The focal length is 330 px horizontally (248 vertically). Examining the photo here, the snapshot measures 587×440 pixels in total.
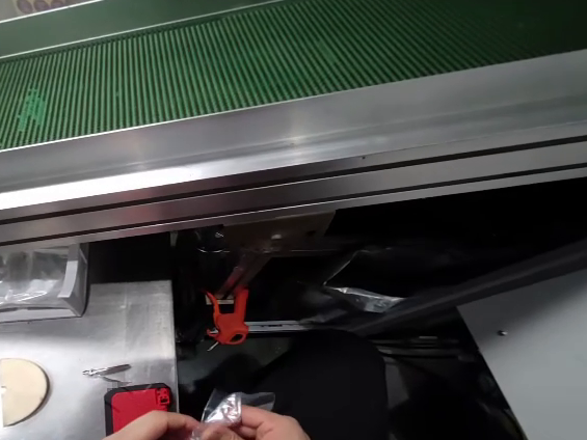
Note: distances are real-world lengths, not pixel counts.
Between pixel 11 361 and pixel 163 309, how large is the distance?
0.217 meters

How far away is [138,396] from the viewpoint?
297 mm

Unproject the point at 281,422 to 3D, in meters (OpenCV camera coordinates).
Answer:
(-0.004, 0.231, 0.261)

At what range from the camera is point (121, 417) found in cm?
27.7

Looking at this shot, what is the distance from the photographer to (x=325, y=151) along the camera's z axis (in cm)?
28.4

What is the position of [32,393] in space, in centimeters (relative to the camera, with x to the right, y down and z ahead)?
(-29.2, 26.1, 27.2)

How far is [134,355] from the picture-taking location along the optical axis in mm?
361

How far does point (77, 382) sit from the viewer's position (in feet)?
1.009

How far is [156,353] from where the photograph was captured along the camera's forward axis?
375 mm

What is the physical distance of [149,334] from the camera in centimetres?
39.1

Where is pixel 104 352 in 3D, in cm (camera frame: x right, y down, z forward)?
(-23.7, 22.4, 35.2)

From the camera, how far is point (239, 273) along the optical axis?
0.463m

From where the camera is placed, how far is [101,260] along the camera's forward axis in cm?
49.7

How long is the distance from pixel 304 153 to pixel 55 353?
41.6cm
